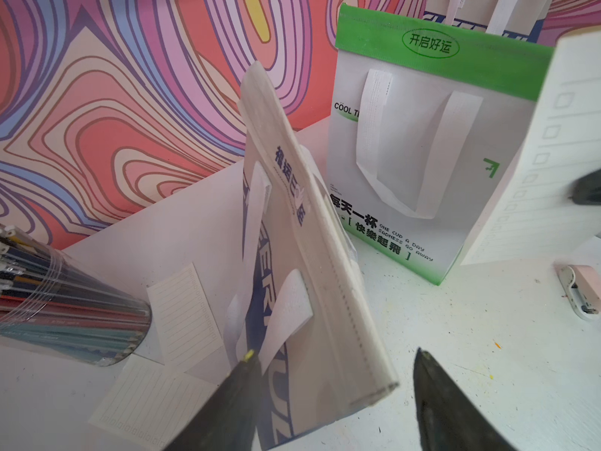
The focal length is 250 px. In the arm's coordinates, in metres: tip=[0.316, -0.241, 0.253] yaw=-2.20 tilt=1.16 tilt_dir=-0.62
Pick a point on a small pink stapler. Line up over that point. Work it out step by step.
Small pink stapler: pixel (592, 298)
Where the gripper would land: (335, 365)
Error right in the picture ≈ 0.313 m
Error up in the picture ≈ 0.107 m
Picture right, in the arm's axes = (cos(yaw), sin(yaw)) = (cos(-2.20), sin(-2.20)) = (-0.589, -0.808)
Picture up, in the arm's axes = (-sin(yaw), cos(yaw)) = (0.808, -0.589)
Move = error right · picture right + error up · picture up = 0.313 · (-0.589, -0.808) + 0.107 · (0.808, -0.589) = (-0.098, -0.316) m
Goal = tip + move = (0.316, -0.241) + (-0.098, -0.316) = (0.218, -0.557) m
Distance to move = √((-0.098)² + (-0.316)²) = 0.331 m
Lined up already (within 0.02 m)? 0.331 ≥ 0.02, so no
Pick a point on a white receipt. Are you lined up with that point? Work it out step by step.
White receipt: pixel (189, 335)
Where the gripper would land: (335, 365)
Error right in the picture ≈ -0.205 m
Error up in the picture ≈ 0.086 m
Picture right, in the arm's axes = (cos(yaw), sin(yaw)) = (cos(-2.20), sin(-2.20)) = (-0.589, -0.808)
Picture up, in the arm's axes = (-sin(yaw), cos(yaw)) = (0.808, -0.589)
Move = error right · picture right + error up · picture up = -0.205 · (-0.589, -0.808) + 0.086 · (0.808, -0.589) = (0.190, 0.115) m
Goal = tip + move = (0.316, -0.241) + (0.190, 0.115) = (0.506, -0.126) m
Distance to move = √(0.190² + 0.115²) = 0.222 m
Lined up (within 0.02 m)? 0.222 ≥ 0.02, so no
